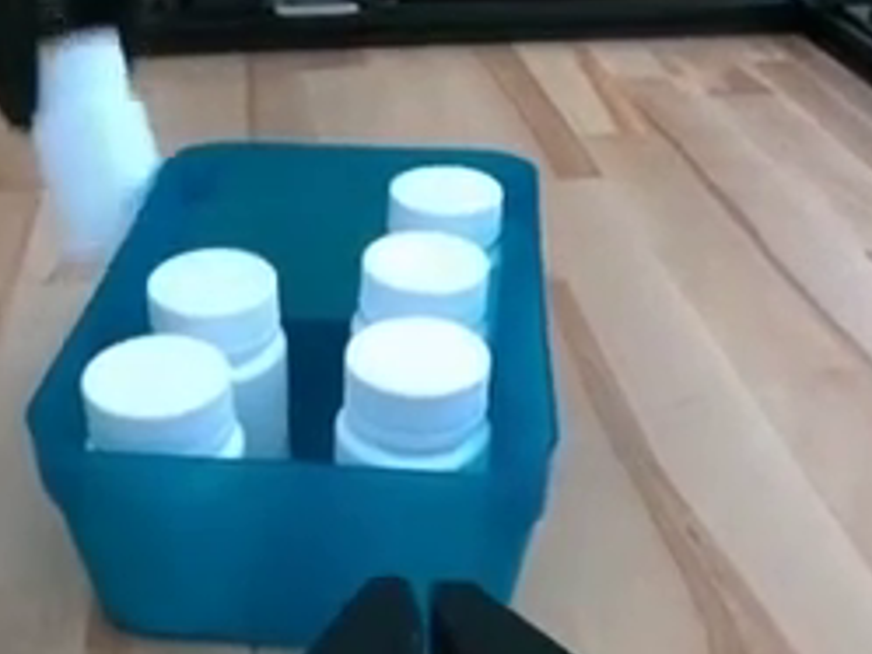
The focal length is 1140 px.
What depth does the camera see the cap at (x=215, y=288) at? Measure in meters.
0.312 m
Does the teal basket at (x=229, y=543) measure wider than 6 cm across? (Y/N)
Y
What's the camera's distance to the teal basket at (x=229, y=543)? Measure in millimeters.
271 mm
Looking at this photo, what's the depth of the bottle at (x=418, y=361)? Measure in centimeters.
27.7 cm
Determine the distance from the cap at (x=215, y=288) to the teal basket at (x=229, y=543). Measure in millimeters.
79 mm
